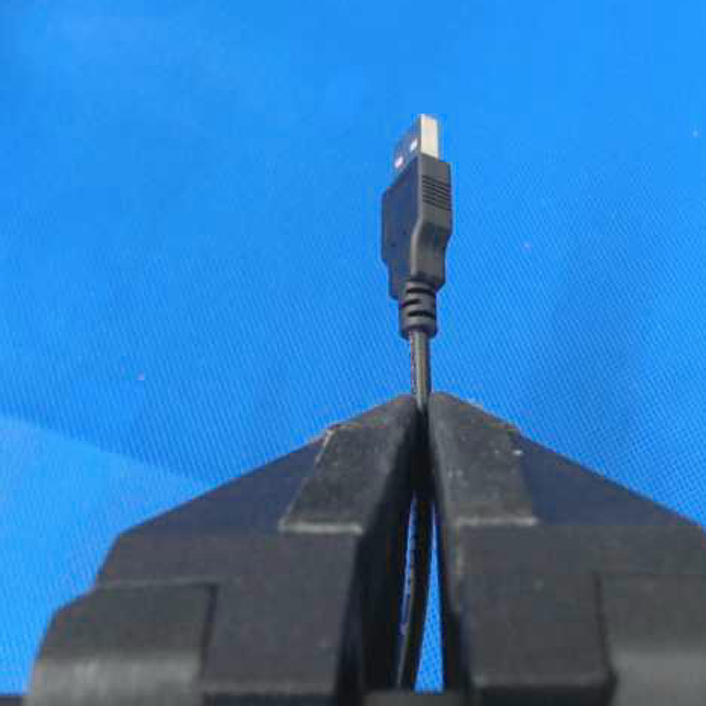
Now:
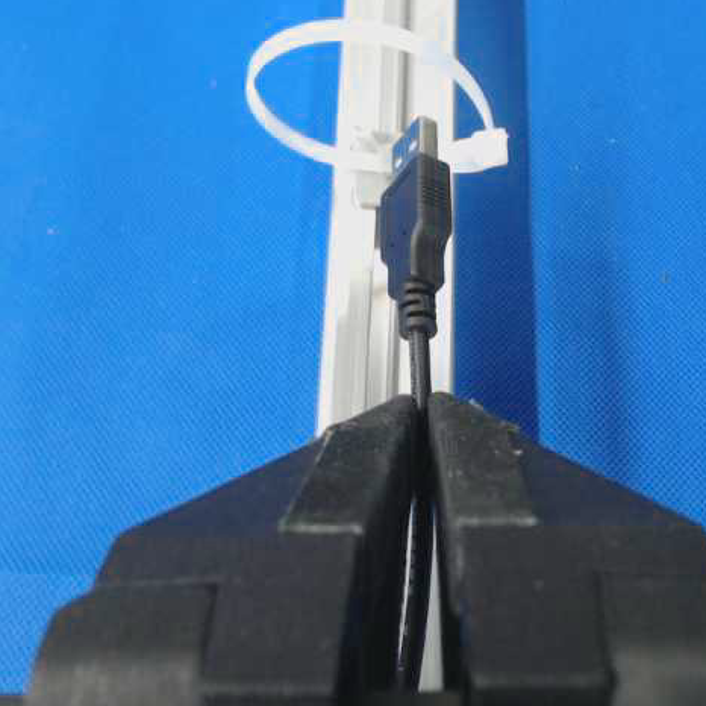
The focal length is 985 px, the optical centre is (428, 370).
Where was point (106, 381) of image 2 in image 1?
[581, 382]
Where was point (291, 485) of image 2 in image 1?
on the gripper
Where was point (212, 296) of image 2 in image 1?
[694, 320]
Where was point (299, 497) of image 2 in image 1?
on the gripper
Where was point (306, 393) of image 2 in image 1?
out of view
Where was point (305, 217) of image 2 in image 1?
out of view
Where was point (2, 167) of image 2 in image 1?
[493, 140]
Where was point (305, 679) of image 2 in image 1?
on the gripper
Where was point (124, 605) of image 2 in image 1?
on the gripper
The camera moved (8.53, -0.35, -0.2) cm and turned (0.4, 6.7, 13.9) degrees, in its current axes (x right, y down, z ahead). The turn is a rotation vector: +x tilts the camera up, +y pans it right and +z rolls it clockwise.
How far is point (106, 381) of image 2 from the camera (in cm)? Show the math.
In image 1: (581, 382)
Lens distortion: small
Without the rotation = (581, 382) rotated by (-0.4, -6.7, -13.9) degrees = (465, 366)
Disparity in x = 465 − 106 = 359 px
Pixels from centre = 465 − 428 = 37 px
Depth = (focal length × move right − pixels from centre × move ahead) / disparity = (985 × 8.53 − 37 × (-0.2)) / 359 = (8402.05 − (-7.4)) / 359 = 8409.45 / 359 = 23.4 cm
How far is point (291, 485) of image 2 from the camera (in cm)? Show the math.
In image 1: it moves with the camera, so can't triangulate
Estimated depth ≈ 10.3 cm
